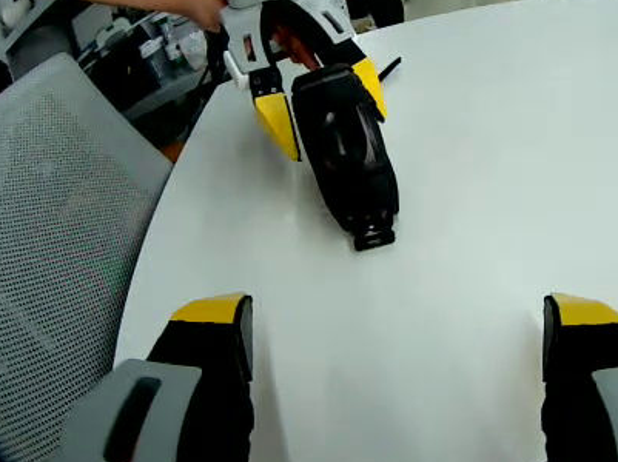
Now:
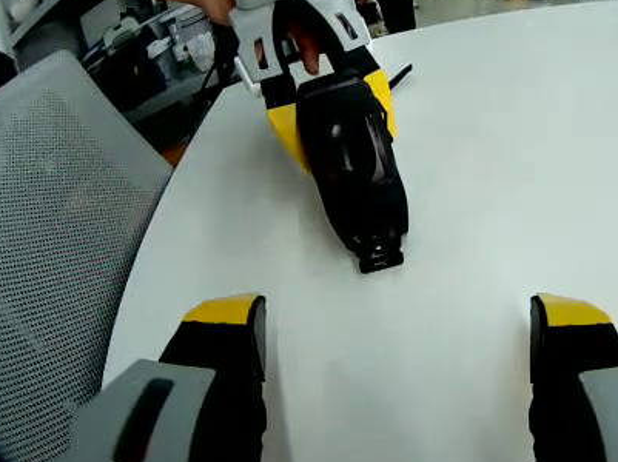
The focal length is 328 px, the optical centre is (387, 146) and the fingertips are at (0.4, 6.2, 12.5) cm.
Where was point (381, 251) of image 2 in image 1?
[375, 231]
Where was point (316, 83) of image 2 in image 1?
[310, 77]
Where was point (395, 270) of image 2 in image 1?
[388, 253]
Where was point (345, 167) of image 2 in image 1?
[339, 151]
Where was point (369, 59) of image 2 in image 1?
[356, 51]
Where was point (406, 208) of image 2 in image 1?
[396, 191]
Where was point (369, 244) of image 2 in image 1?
[362, 224]
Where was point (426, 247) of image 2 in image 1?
[417, 239]
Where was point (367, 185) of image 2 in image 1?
[360, 169]
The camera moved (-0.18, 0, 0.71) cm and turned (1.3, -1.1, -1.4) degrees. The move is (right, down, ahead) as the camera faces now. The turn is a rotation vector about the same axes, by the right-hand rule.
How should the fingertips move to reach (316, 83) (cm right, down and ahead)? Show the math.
Match in image 1: (310, 77)
Lens distortion: small
Without the rotation = (310, 77) rotated by (-1.3, 1.1, 1.4) degrees = (319, 83)
Disparity in x = 319 - 316 = 3 px, too small to triangulate
Estimated depth ≈ 17.3 cm
Right of the camera = (x - centre x) × depth / focal length = (316 - 387) × 17.3 / 328 = -3.7 cm
Down from the camera = (y - centre y) × depth / focal length = (83 - 146) × 17.3 / 328 = -3.3 cm
Offset = (right, down, depth) - fingertips = (-3.7, -3.3, 17.3) - (0.4, 6.2, 12.5) = (-4.1, -9.5, 4.8) cm
Between the fingers? no
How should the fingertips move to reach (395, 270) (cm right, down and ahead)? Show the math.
Match in image 1: (388, 253)
Lens distortion: small
Without the rotation = (388, 253) rotated by (-1.3, 1.1, 1.4) degrees = (392, 261)
Disparity in y = 261 - 270 = -9 px, too small to triangulate
Estimated depth ≈ 16.5 cm
Right of the camera ≈ 0.4 cm
Down from the camera ≈ 6.6 cm
Offset = (right, down, depth) - fingertips = (0.4, 6.6, 16.5) - (0.4, 6.2, 12.5) = (0.0, 0.4, 4.0) cm
Between the fingers? no
